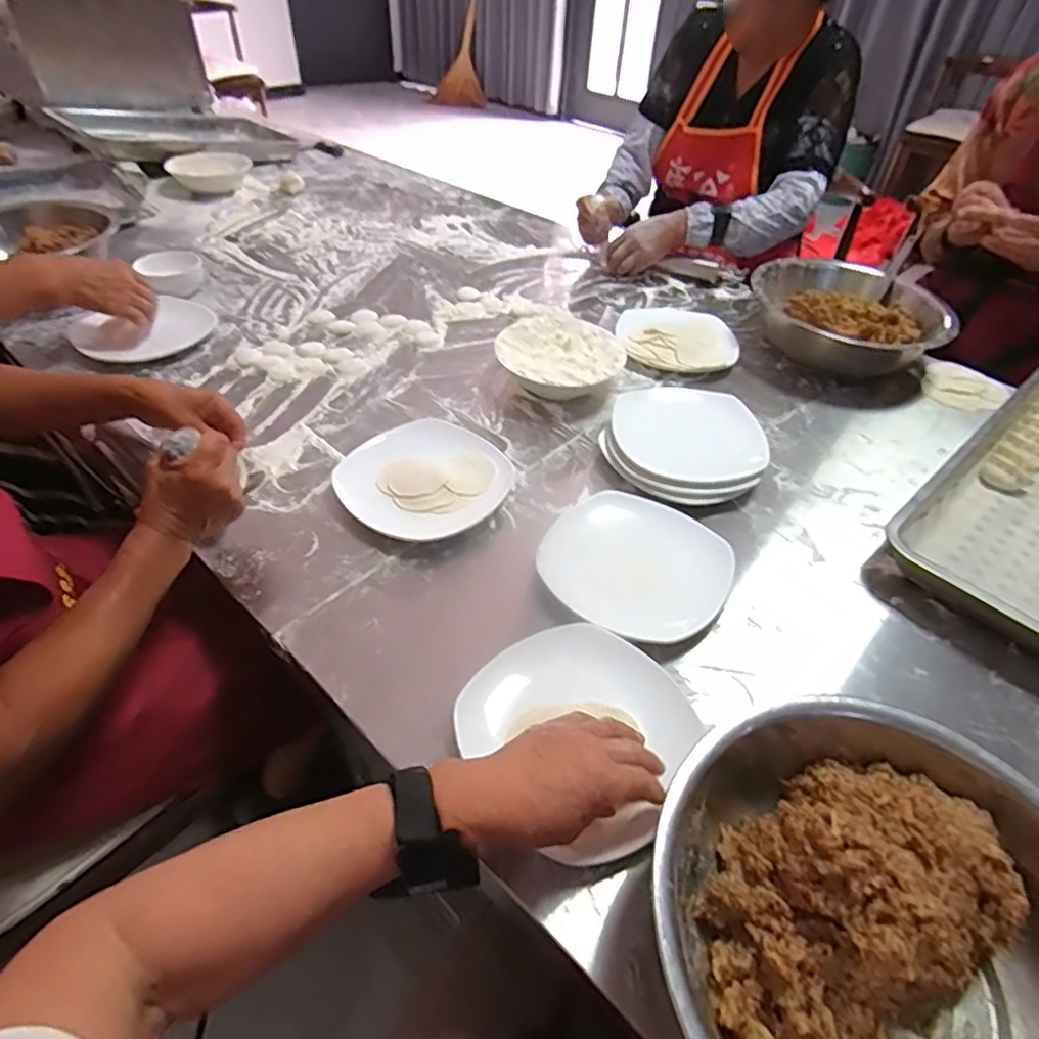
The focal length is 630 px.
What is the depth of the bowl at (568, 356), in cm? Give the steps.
Edge pixels: (497, 335), (615, 378)
Real size ≈ 17.4 cm
Size in pixels = √((615 - 497)² + (378 - 335)²) = 126 px
Depth = focal length · real size / size in pixels = 630 · 17.4 / 126 = 87.0 cm
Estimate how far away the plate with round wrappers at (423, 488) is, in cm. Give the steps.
Edge pixels: (331, 480), (515, 480)
Real size ≈ 20.9 cm
Size in pixels = 515 - 331 = 184 px
Depth = focal length · real size / size in pixels = 630 · 20.9 / 184 = 71.6 cm
